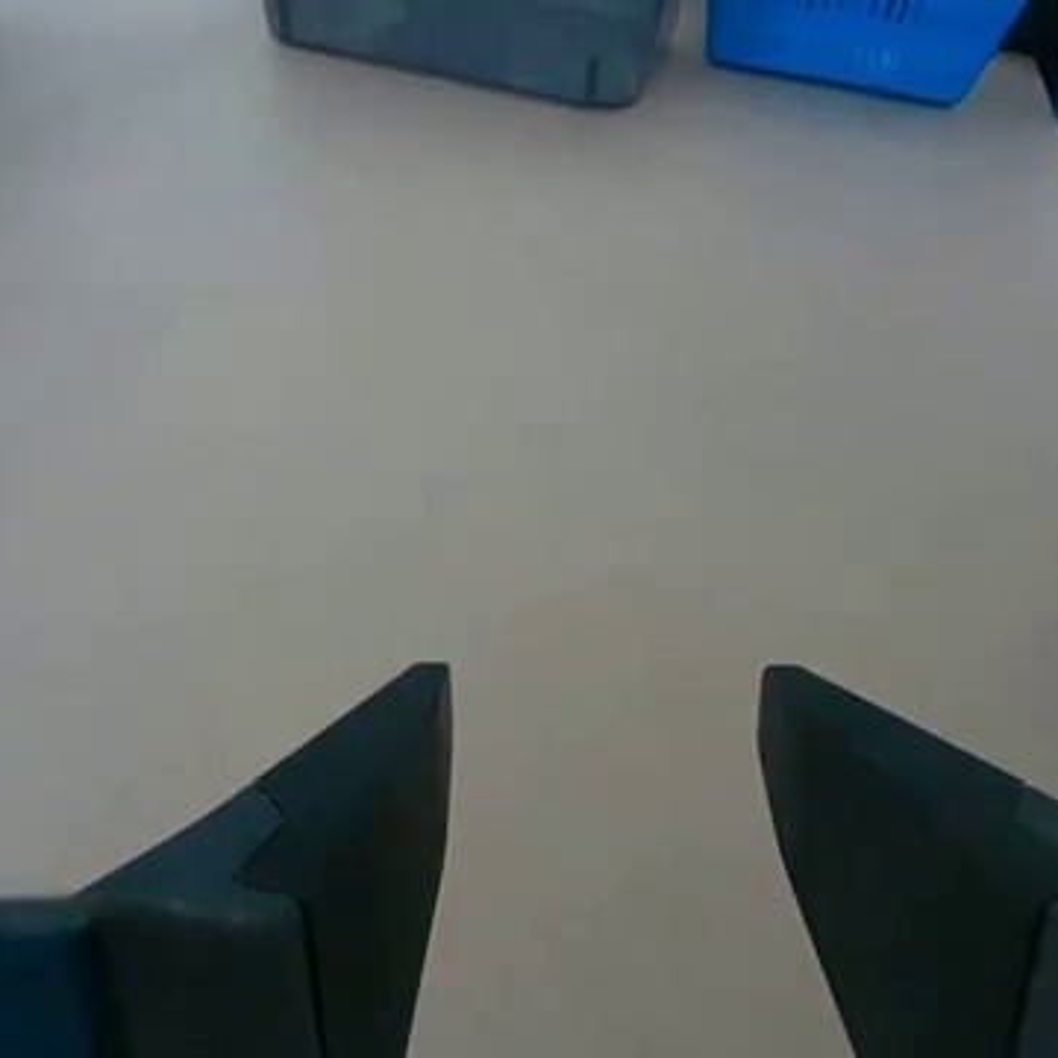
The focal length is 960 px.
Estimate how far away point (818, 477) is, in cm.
29.8
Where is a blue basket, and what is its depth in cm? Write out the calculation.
Pixel: (909, 48)
Endpoints: (709, 52), (991, 52)
Span in pixels = 991 - 709 = 282 px
True span: about 14.5 cm
Distance = focal length * true span / span in pixels = 960 * 14.5 / 282 = 49.4 cm
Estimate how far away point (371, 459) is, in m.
0.276
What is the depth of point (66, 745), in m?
0.198
